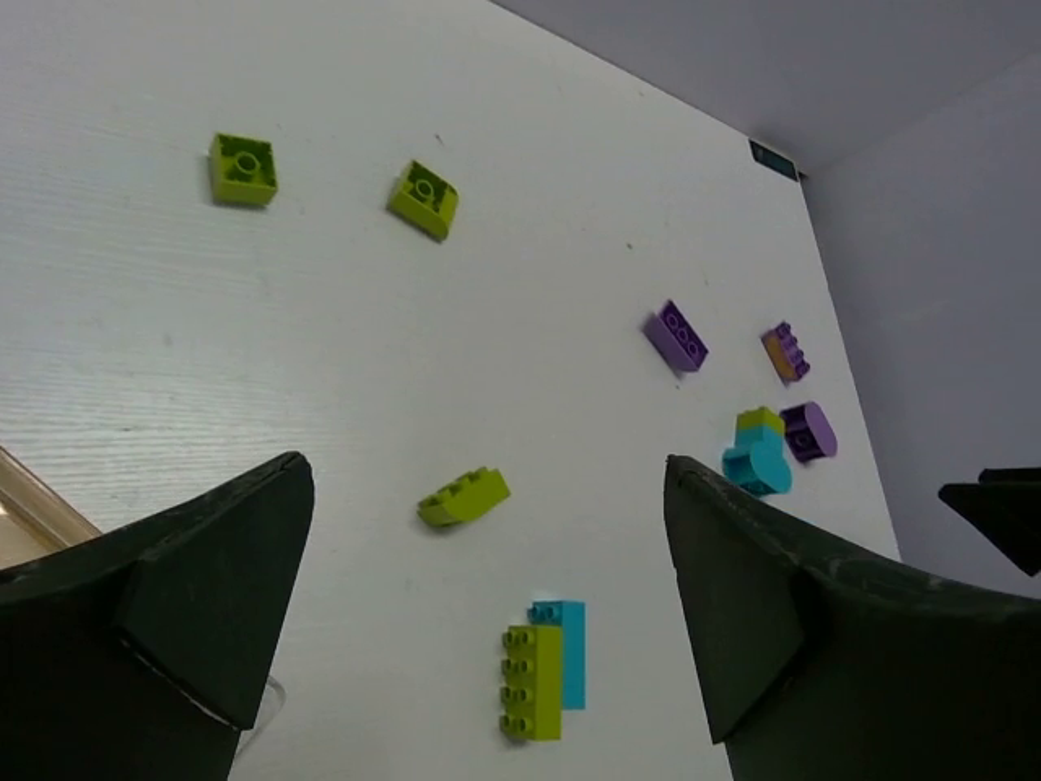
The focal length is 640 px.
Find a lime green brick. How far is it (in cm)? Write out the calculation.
Position in the image: (244, 178)
Opposite edges: (243, 139), (243, 204)
Size in pixels = 204 - 139 = 65 px
True size ≈ 3.8 cm
Depth = focal length · true size / size in pixels = 640 · 3.8 / 65 = 37.4 cm
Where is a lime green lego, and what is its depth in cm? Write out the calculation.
Position in the image: (425, 199)
Opposite edges: (396, 182), (453, 217)
Size in pixels = √((453 - 396)² + (217 - 182)²) = 67 px
True size ≈ 4.6 cm
Depth = focal length · true size / size in pixels = 640 · 4.6 / 67 = 43.9 cm
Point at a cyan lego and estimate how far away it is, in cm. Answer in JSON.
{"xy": [565, 614], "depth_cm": 40.3}
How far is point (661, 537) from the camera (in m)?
0.52
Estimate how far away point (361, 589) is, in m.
0.36
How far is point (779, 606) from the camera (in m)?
0.08
